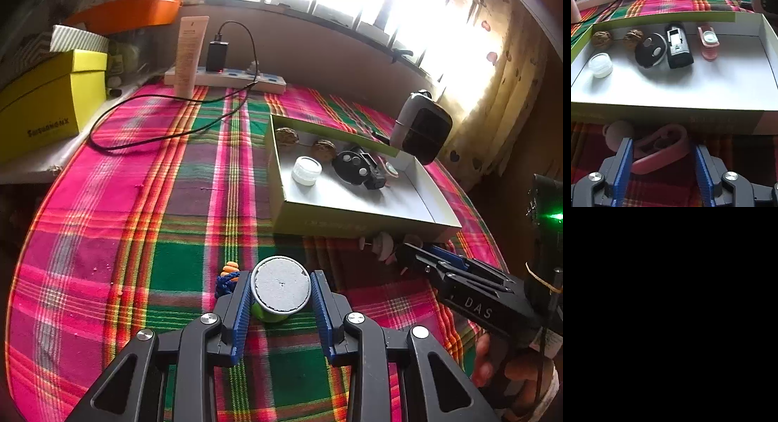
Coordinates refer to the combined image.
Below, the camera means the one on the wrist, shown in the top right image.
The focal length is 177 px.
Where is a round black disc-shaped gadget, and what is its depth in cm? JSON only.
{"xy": [651, 51], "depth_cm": 18.9}
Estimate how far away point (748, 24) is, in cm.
19.2
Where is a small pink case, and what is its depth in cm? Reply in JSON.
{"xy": [708, 44], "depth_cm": 17.6}
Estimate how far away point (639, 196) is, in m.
0.116
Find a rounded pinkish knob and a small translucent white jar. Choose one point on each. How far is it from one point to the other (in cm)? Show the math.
Rounded pinkish knob: pixel (618, 133), depth ≈ 13.0 cm
Small translucent white jar: pixel (601, 65), depth ≈ 19.1 cm
Difference across the image ≈ 7.3 cm
Depth difference = 19.1 - 13.0 = 6.1 cm
Straight-line distance = sqrt(difference across the image^2 + depth difference^2) = sqrt(7.3^2 + 6.1^2) = 9.5 cm
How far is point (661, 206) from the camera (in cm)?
10.9
